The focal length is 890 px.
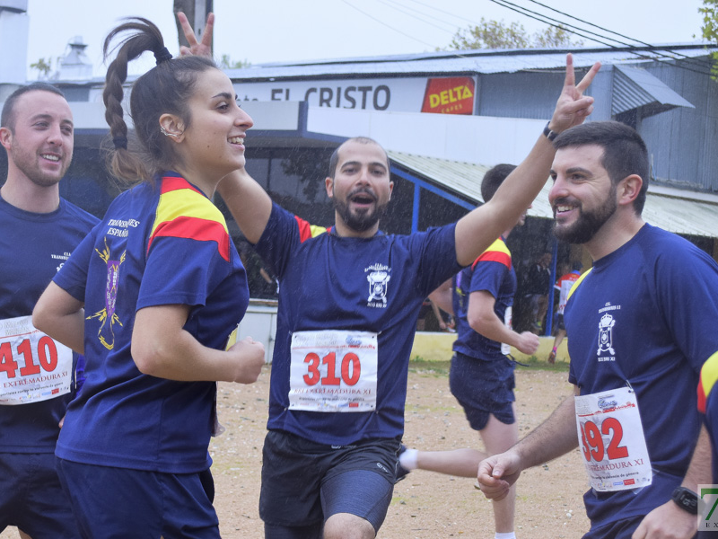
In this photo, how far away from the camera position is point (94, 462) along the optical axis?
240cm

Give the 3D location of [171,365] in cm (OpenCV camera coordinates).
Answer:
(-49, 25, 232)

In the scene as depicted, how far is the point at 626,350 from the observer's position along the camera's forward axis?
9.97 feet

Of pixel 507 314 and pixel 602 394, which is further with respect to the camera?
pixel 507 314

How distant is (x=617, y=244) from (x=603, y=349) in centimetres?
41

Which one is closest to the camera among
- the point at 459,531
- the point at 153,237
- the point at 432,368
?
the point at 153,237

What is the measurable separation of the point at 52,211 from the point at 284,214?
1.01 m

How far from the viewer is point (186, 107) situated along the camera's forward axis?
2.67m

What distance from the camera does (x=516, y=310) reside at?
67.7 feet

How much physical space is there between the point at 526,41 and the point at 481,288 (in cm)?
3967

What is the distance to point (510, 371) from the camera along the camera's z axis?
6.06 metres

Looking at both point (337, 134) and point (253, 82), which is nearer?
point (337, 134)

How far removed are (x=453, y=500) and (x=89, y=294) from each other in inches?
201

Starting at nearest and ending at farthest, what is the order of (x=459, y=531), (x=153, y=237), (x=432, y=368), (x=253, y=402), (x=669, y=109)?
(x=153, y=237) → (x=459, y=531) → (x=253, y=402) → (x=432, y=368) → (x=669, y=109)

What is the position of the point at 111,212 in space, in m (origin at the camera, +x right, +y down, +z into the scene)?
(-0.76, -0.18, 2.71)

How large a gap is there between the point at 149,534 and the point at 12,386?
1354 mm

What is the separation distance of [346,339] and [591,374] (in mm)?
992

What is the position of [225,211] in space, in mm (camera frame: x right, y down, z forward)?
(-3332, -1448, 22117)

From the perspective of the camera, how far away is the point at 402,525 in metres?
6.32

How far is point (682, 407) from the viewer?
2.95 metres

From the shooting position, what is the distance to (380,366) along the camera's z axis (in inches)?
143

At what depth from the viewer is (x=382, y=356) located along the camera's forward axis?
3661 mm

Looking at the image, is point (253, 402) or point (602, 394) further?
point (253, 402)
